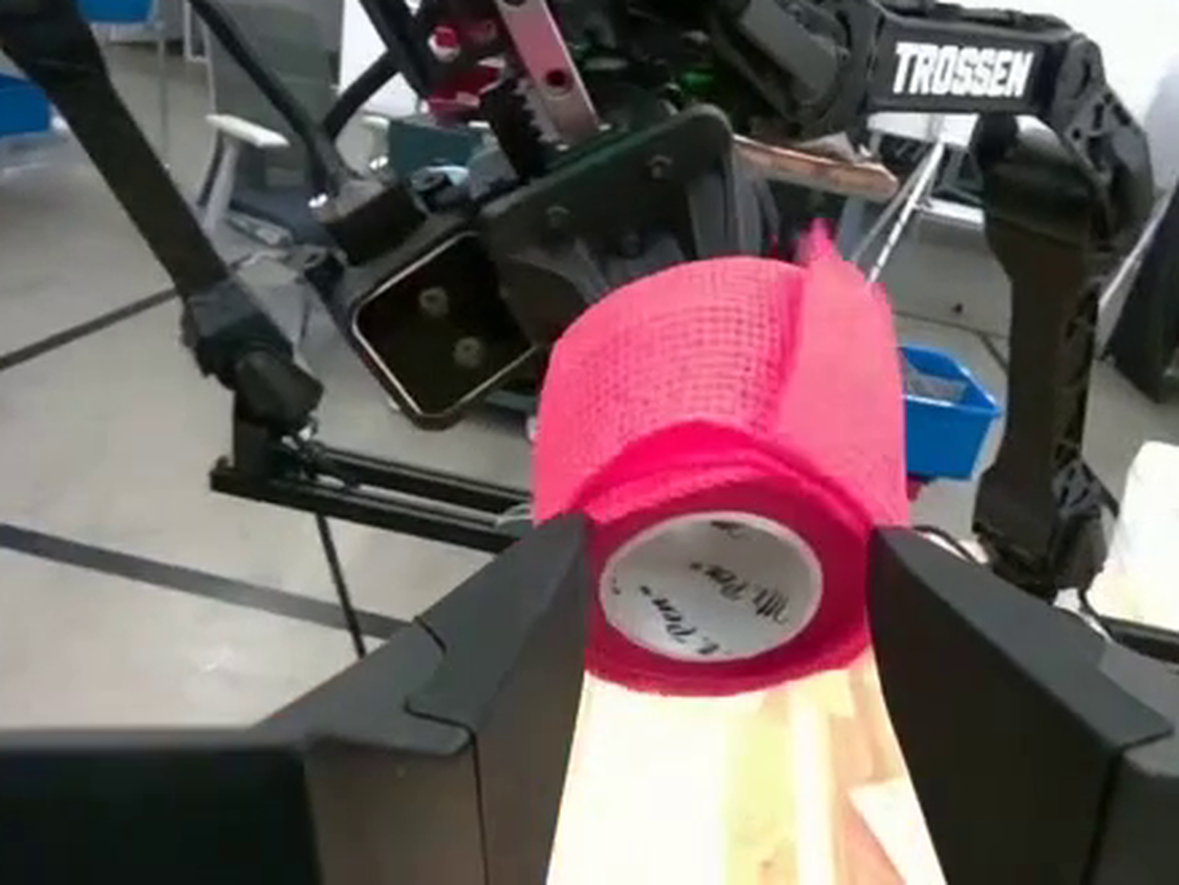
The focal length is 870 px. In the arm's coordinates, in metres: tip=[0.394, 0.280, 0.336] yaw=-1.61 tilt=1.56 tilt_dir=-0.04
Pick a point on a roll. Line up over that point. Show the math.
Roll: at (722, 412)
Spot straight below the gripper: (737, 553)
Offset right in the image ≈ -0.004 m
Offset up in the image ≈ 0.002 m
Image right, in the arm's axes = (cos(yaw), sin(yaw)) = (cos(-1.61), sin(-1.61)) = (-0.039, -0.999)
Image up, in the arm's axes = (-sin(yaw), cos(yaw)) = (0.999, -0.039)
Move = offset right * image right + offset up * image up = -0.004 * (-0.039, -0.999) + 0.002 * (0.999, -0.039) = (0.002, 0.004) m
Target = tip + move = (0.394, 0.280) + (0.002, 0.004) = (0.396, 0.284) m
Length of the move = sqrt(0.002^2 + 0.004^2) = 0.004 m
Already lined up (within 0.02 m)? 0.004 < 0.02, so yes
